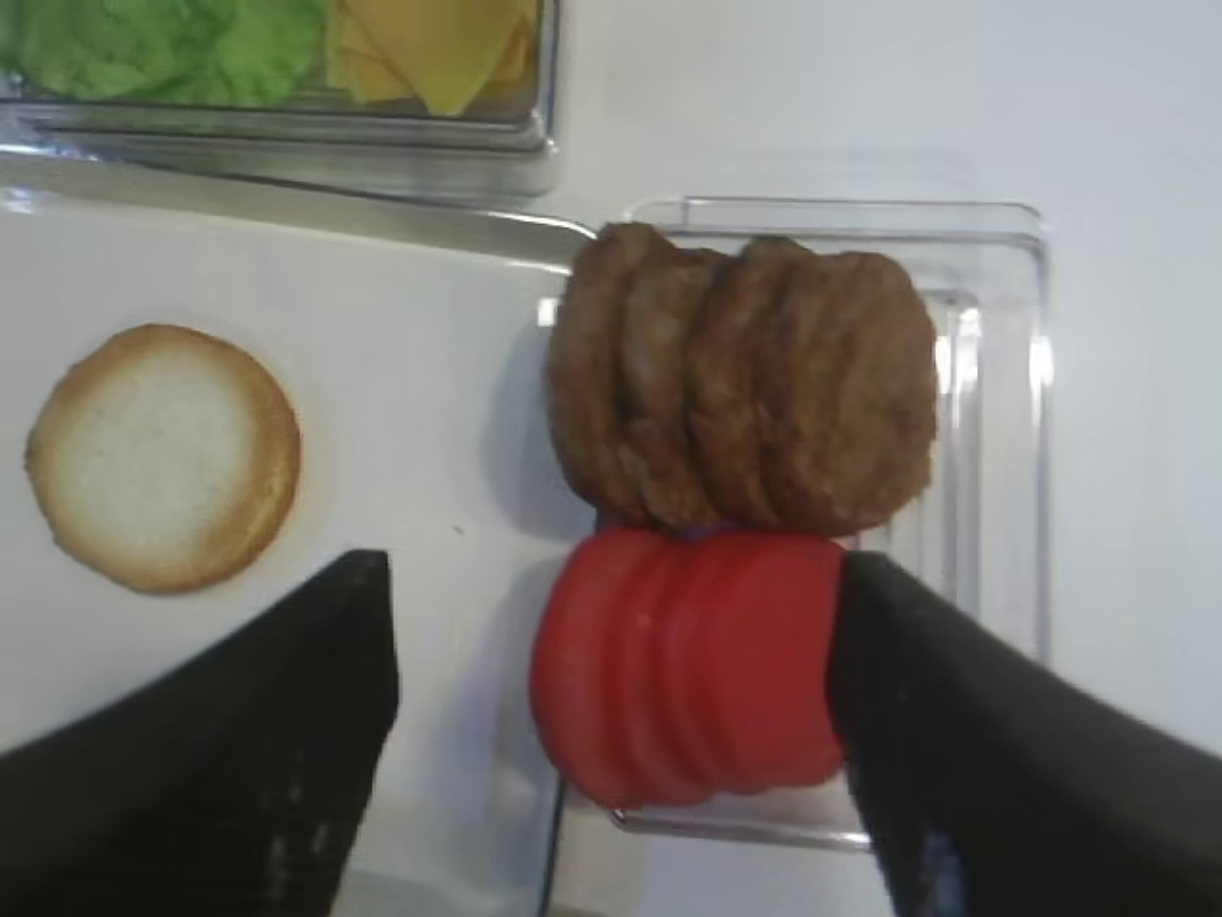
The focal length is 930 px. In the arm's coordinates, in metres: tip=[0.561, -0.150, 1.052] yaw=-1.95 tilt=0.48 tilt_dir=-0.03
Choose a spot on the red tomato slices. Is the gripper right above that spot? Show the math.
Red tomato slices: at (688, 660)
Spot straight below the gripper: (705, 550)
Offset right in the picture ~ -0.005 m
Offset up in the picture ~ -0.031 m
Picture right, in the arm's axes = (cos(yaw), sin(yaw)) = (cos(-1.95), sin(-1.95)) = (-0.370, -0.929)
Picture up, in the arm's axes = (-sin(yaw), cos(yaw)) = (0.929, -0.370)
Move = offset right * picture right + offset up * picture up = -0.005 * (-0.370, -0.929) + (-0.031) * (0.929, -0.370) = (-0.027, 0.016) m
New position = tip + move = (0.561, -0.150) + (-0.027, 0.016) = (0.534, -0.134) m
Length of the move = sqrt((-0.027)**2 + 0.016**2) = 0.031 m
Lined up (within 0.02 m)? 0.031 >= 0.02, so no
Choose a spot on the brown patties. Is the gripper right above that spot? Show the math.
Brown patties: at (745, 383)
Spot straight below the gripper: (705, 550)
Offset right in the picture ~ 0.013 m
Offset up in the picture ~ 0.050 m
Picture right, in the arm's axes = (cos(yaw), sin(yaw)) = (cos(-1.95), sin(-1.95)) = (-0.370, -0.929)
Picture up, in the arm's axes = (-sin(yaw), cos(yaw)) = (0.929, -0.370)
Move = offset right * picture right + offset up * picture up = 0.013 * (-0.370, -0.929) + 0.050 * (0.929, -0.370) = (0.042, -0.031) m
New position = tip + move = (0.561, -0.150) + (0.042, -0.031) = (0.603, -0.181) m
Length of the move = sqrt(0.042**2 + (-0.031)**2) = 0.052 m
Lined up (within 0.02 m)? 0.052 >= 0.02, so no
